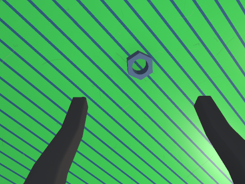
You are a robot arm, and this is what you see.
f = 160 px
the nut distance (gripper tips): 2.2 in
